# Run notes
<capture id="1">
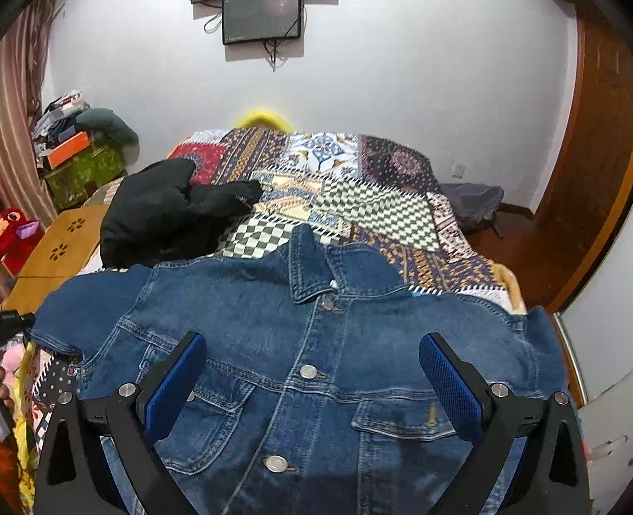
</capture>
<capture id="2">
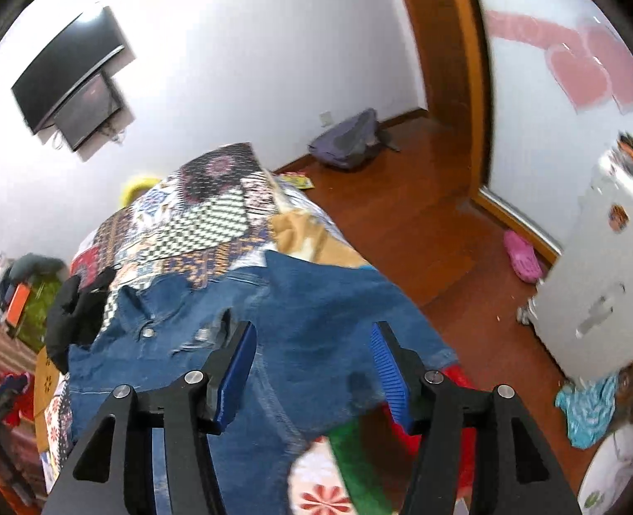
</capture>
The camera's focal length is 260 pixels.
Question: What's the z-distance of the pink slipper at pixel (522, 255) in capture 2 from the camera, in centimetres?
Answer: 71.8

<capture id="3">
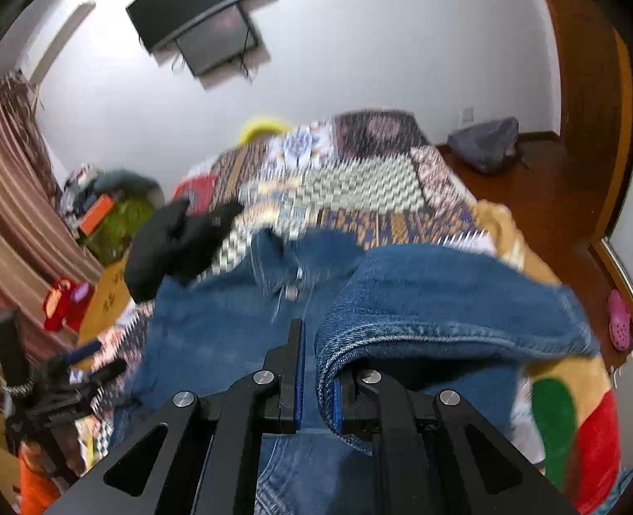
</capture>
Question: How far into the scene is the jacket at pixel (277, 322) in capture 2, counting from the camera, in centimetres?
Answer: 22.3

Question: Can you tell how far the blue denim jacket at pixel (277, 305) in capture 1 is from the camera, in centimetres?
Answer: 31.3

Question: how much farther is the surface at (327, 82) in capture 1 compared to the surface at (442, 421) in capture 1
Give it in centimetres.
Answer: 97.4

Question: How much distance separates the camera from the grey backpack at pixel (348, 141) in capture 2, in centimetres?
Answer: 131.0

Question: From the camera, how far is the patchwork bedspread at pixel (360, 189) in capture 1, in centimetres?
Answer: 57.8

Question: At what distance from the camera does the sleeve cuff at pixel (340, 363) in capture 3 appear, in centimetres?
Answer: 8.2

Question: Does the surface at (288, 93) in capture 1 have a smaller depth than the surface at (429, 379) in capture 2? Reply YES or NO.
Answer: NO.

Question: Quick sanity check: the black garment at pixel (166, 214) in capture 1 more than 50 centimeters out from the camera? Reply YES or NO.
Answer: NO.

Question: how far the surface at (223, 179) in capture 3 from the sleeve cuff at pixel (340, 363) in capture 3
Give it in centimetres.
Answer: 70.7

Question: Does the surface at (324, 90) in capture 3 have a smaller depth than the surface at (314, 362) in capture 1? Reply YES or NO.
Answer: NO.

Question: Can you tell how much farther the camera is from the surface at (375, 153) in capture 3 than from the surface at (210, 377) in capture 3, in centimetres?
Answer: 31.2

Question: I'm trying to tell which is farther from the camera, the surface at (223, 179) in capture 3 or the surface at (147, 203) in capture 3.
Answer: surface at (147, 203) in capture 3

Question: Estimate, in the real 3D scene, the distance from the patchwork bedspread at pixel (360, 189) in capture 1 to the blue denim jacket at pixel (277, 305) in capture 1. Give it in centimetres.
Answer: 37.5

